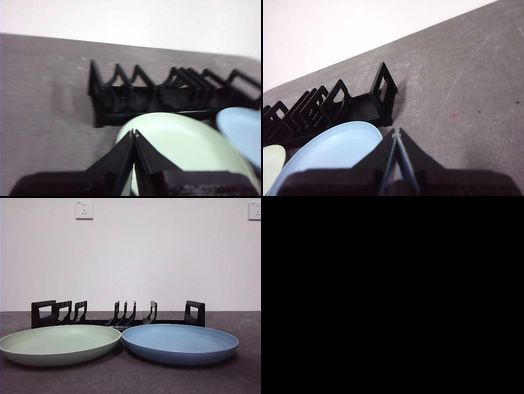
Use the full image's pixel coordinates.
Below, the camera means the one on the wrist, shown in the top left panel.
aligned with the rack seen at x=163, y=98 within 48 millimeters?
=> Nope.
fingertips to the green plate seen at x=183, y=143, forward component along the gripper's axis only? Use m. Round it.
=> Something like 0.17 meters.
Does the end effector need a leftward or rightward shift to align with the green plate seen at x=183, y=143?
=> I'm going with right.
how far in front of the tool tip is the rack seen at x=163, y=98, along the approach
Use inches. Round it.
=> Close to 11 inches.
